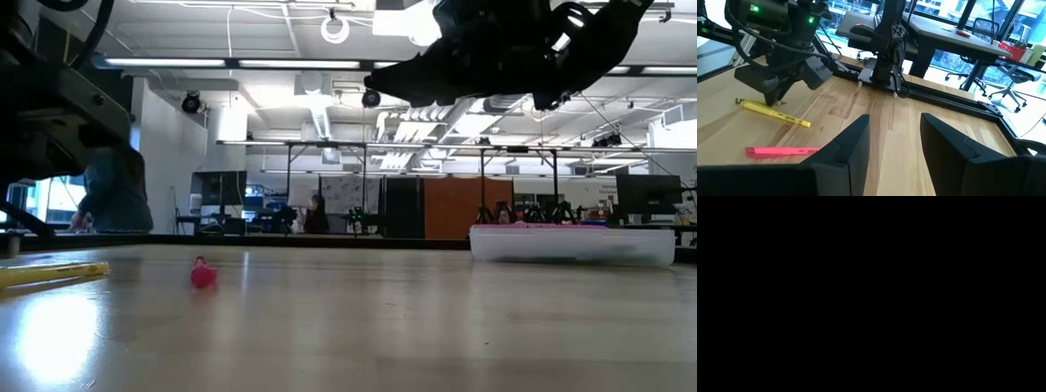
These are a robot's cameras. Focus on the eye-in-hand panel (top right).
Query: What's the spacing between the jaw tips and the yellow pen @ (775, 113)?
Result: 33.7 centimeters
